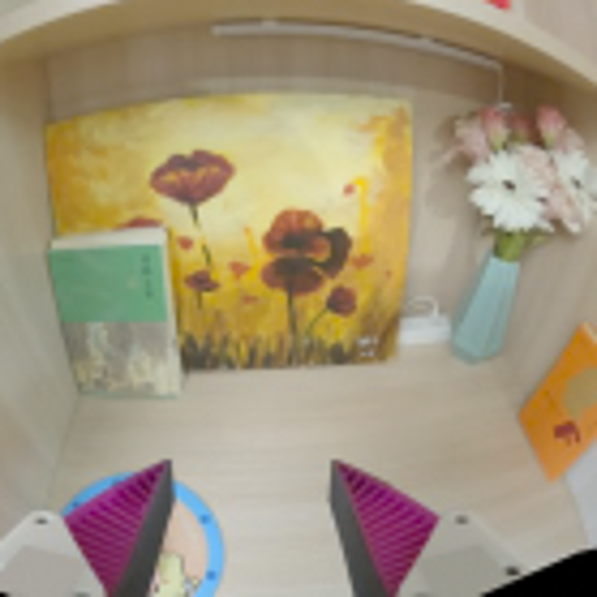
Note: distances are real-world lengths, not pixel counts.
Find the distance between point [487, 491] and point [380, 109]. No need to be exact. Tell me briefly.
Roughly 20 inches in a straight line.
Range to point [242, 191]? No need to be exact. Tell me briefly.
I'd estimate 18 inches.
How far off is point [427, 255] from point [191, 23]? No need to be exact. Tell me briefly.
Somewhere around 20 inches.
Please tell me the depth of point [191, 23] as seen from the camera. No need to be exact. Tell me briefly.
Roughly 14 inches from the viewpoint.
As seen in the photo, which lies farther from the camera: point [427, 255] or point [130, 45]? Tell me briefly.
That's point [427, 255].
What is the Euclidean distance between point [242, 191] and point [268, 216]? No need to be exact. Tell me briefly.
Around 2 inches, point to point.
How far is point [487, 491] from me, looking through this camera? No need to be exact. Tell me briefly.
The depth is 16 inches.
